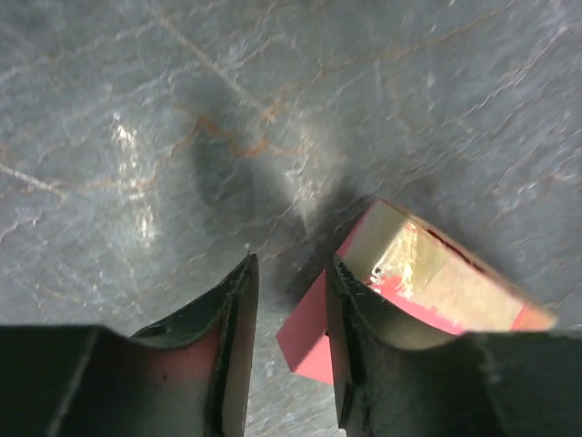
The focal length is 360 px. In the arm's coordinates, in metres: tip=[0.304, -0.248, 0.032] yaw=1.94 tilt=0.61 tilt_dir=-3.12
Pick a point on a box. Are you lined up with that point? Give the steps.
Box: at (398, 254)
Spot straight below the gripper: (280, 247)
Gap right in the image ≈ 0.045 m
Gap up in the image ≈ 0.004 m
Image right, in the arm's axes = (cos(yaw), sin(yaw)) = (cos(1.94), sin(1.94)) = (-0.361, 0.933)
Image up, in the arm's axes = (-sin(yaw), cos(yaw)) = (-0.933, -0.361)
Move = gap right × image right + gap up × image up = 0.045 × (-0.361, 0.933) + 0.004 × (-0.933, -0.361) = (-0.020, 0.041) m
Goal = tip + move = (0.304, -0.248) + (-0.020, 0.041) = (0.284, -0.207) m
Distance to move = √((-0.020)² + 0.041²) = 0.046 m
Lined up (within 0.02 m)? 0.046 ≥ 0.02, so no
